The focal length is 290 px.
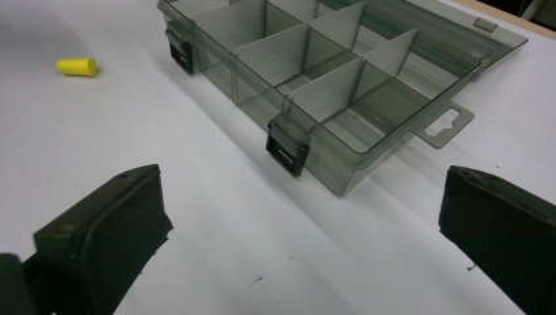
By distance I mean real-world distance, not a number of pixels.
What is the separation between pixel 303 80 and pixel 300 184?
0.311 ft

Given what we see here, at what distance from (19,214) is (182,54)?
0.443 ft

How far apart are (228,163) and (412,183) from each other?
0.110 metres

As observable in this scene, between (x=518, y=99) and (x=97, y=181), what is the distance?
309 millimetres

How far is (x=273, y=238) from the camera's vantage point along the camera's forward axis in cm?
14.3

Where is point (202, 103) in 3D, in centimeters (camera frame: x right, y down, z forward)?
(-5.2, -3.8, 19.9)

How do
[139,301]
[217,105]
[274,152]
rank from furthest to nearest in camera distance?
[217,105] → [274,152] → [139,301]

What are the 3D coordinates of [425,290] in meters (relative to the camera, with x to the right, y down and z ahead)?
(0.070, 0.063, 0.133)

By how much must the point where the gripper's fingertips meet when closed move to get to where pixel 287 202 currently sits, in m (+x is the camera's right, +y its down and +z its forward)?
(-0.003, 0.018, 0.044)

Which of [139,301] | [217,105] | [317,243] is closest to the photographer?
[139,301]

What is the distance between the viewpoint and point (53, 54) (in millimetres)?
219

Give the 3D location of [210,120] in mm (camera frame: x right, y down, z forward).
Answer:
(-44, -24, 189)

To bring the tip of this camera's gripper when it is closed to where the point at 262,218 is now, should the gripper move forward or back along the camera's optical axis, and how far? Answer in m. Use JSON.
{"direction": "forward", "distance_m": 0.037}

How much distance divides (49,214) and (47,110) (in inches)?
3.15

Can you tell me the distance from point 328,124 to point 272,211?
0.246 feet

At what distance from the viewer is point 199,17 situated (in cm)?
19.2

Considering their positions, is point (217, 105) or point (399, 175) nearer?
point (399, 175)

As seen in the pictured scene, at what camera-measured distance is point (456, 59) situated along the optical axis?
193 mm

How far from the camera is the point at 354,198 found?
0.161 metres

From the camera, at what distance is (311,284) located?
13.1 cm

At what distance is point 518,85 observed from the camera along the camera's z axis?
241 mm

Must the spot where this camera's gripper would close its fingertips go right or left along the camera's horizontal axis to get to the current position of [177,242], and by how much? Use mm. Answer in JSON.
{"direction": "left", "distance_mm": 57}

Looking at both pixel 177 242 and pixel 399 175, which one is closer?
pixel 177 242

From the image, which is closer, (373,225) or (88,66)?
(373,225)

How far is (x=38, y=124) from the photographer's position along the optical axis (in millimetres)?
176

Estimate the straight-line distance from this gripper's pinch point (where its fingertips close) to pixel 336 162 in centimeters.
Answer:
3.6

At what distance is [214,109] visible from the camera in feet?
0.642
